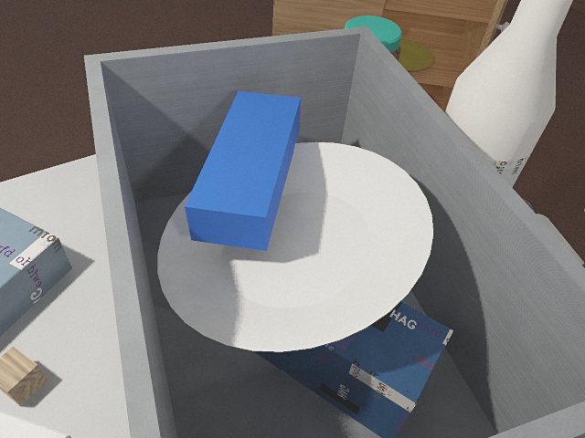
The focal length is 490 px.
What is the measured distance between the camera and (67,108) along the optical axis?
5.504ft

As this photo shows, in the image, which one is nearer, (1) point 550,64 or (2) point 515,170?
(1) point 550,64

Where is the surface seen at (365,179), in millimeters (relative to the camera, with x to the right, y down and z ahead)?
(61, -33, 409)

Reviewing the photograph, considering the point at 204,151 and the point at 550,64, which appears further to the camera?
the point at 204,151

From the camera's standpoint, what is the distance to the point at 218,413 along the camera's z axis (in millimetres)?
380

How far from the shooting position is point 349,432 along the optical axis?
377 mm

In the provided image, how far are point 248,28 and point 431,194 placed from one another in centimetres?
195.1

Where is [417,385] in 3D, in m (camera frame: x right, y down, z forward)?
(0.082, 0.110, 0.323)

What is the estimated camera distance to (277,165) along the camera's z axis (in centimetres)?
37.2

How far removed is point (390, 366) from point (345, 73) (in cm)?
29.5

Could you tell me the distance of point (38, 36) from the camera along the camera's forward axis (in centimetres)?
198.6

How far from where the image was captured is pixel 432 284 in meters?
0.431

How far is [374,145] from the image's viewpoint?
0.484 metres

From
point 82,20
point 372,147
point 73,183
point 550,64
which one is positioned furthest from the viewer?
point 82,20

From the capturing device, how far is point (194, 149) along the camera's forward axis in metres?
0.498

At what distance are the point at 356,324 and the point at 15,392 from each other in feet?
0.860

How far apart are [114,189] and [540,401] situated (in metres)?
0.312
